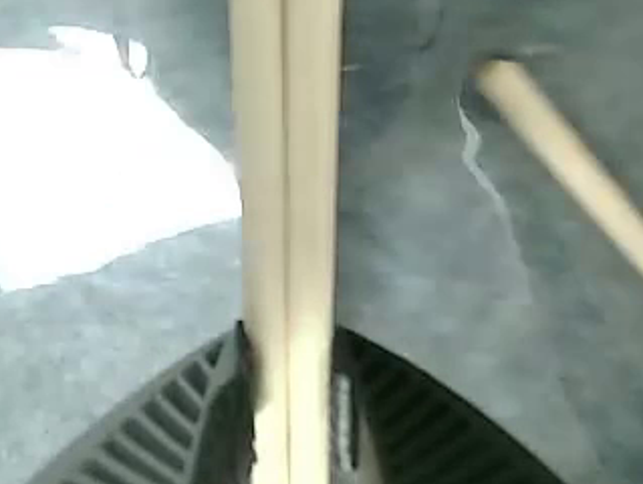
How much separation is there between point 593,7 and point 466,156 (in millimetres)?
30

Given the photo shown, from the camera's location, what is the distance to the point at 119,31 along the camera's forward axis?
0.14 meters

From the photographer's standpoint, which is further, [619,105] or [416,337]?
[416,337]

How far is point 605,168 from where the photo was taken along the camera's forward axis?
14.9 centimetres

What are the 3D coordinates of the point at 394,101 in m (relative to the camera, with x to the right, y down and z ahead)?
(0.011, -0.022, 0.143)

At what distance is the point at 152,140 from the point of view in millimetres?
145

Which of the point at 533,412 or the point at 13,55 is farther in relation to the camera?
the point at 533,412

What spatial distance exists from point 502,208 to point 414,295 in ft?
0.07

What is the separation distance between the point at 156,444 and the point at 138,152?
57 mm

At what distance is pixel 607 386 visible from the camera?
173mm

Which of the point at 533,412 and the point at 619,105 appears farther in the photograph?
the point at 533,412

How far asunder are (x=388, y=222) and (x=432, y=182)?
0.034ft

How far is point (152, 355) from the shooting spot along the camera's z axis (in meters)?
0.17

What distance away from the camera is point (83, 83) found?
0.14m

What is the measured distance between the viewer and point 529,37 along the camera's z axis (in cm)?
13.7

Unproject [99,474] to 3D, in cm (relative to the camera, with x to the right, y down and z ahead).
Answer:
(-2.4, 2.5, 9.9)

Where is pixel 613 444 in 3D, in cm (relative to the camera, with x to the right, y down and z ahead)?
(5.8, 4.0, 18.1)

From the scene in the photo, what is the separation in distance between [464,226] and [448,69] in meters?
0.03

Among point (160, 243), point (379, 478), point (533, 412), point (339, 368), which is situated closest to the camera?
point (379, 478)

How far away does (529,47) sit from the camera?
13.8cm

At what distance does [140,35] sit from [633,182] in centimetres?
8.3

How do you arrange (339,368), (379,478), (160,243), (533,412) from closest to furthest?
1. (379,478)
2. (339,368)
3. (160,243)
4. (533,412)

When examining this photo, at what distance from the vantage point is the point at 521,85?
14.1 centimetres
